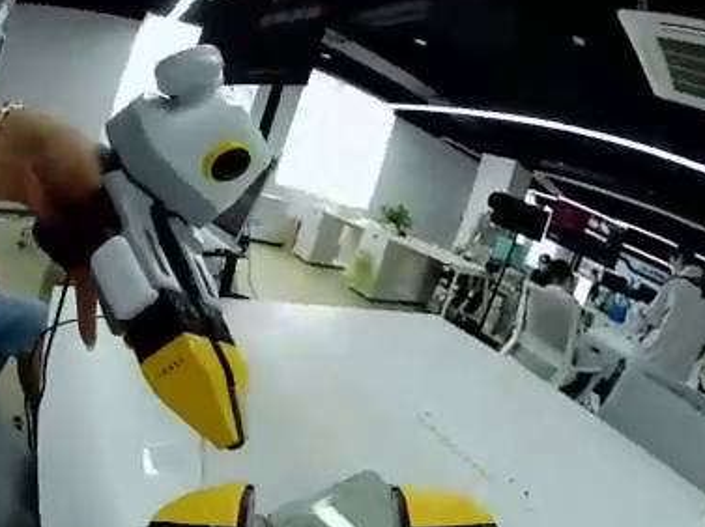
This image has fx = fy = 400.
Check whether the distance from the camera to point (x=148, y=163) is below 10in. Yes.
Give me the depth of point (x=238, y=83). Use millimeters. Approx. 884mm.
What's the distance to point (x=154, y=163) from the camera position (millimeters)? Approx. 165mm.
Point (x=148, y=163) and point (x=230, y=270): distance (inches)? Approx. 38.0in.
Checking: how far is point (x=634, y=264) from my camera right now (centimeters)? Approx. 514.7cm.
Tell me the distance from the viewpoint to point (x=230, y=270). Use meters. Approx. 1.093m.
